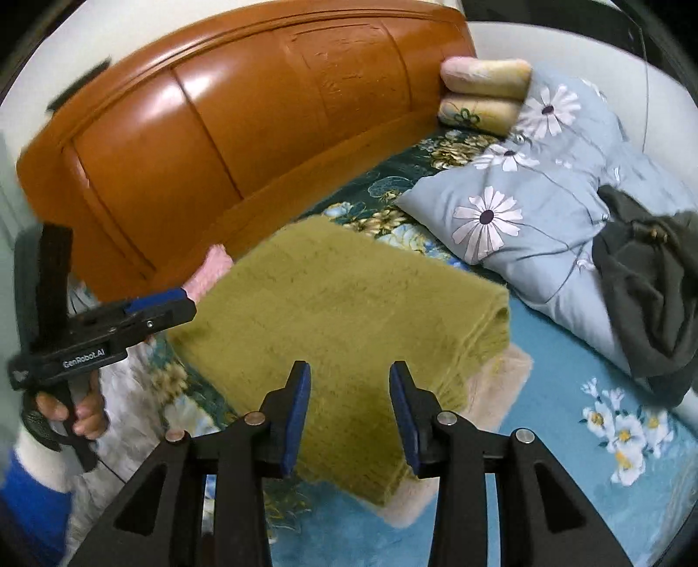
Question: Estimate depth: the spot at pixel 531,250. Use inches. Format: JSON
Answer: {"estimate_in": 13.4}

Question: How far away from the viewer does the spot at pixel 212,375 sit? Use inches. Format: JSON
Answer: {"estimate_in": 7.9}

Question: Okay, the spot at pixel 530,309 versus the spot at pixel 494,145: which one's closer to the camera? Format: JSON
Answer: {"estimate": "spot at pixel 530,309"}

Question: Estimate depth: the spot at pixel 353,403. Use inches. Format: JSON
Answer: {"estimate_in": 6.1}

